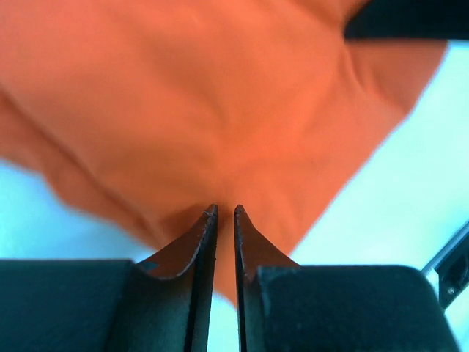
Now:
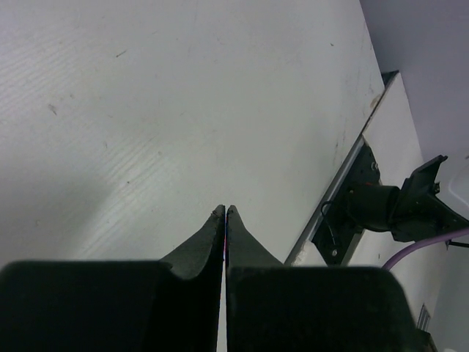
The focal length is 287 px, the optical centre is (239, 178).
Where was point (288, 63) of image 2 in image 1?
out of view
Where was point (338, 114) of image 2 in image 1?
out of view
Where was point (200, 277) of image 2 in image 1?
on the gripper
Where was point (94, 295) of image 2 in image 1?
on the gripper
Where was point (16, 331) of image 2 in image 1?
on the gripper
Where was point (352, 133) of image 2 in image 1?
out of view
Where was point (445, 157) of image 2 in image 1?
out of view
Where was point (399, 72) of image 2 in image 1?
out of view
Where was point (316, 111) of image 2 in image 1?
out of view
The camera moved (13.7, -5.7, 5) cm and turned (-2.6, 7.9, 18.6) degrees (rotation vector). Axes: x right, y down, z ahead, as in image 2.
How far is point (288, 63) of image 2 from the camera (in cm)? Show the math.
In image 1: out of view, so can't triangulate
Depth by eye ≈ 33.3 cm
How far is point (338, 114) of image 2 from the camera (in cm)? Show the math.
In image 1: out of view, so can't triangulate
Depth by eye ≈ 41.2 cm
